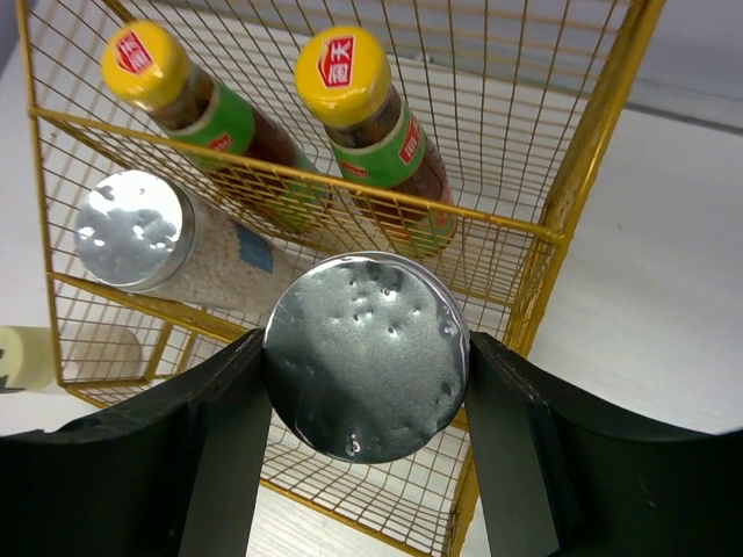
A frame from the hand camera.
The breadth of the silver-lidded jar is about 5.4 centimeters.
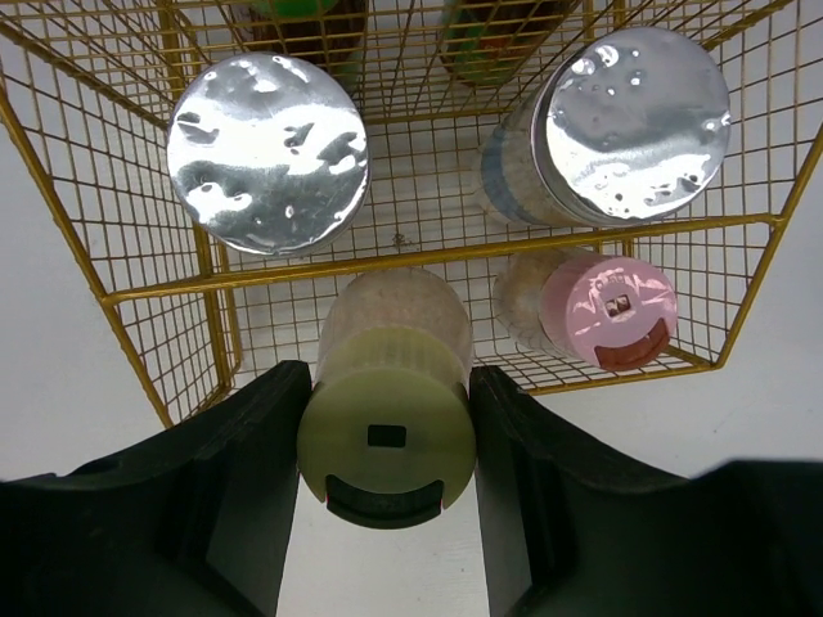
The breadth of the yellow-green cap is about 4.1 centimeters.
